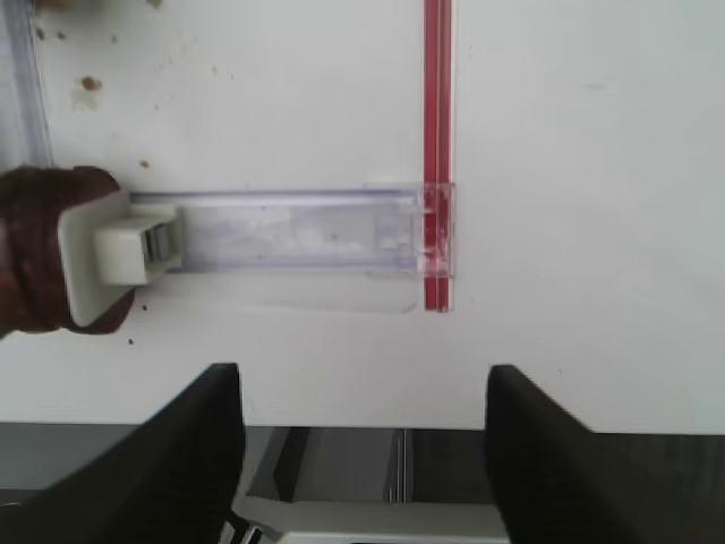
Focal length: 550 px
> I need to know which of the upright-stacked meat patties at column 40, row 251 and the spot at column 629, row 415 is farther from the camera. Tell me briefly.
the spot at column 629, row 415
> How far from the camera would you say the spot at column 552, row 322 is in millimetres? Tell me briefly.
Depth: 236 millimeters.
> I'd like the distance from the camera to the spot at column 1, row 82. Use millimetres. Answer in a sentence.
Its depth is about 223 millimeters.
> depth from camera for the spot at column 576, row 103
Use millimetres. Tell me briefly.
Somewhere near 213 millimeters.
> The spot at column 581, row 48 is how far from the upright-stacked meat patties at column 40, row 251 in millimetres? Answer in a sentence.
The distance is about 203 millimeters.
